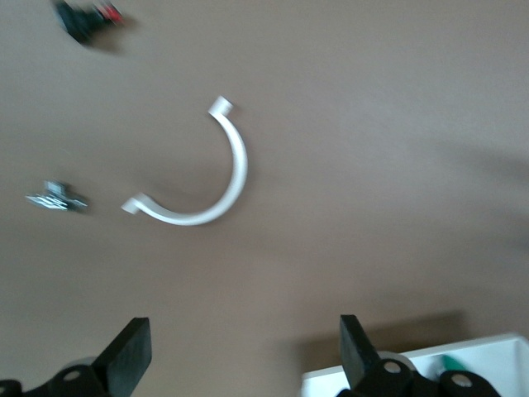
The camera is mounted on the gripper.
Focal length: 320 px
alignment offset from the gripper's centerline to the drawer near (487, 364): right by 30.8 centimeters; down by 18.0 centimeters
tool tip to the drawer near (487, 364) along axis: 25.2 centimeters
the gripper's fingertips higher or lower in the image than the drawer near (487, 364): higher
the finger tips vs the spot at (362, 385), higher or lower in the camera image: higher
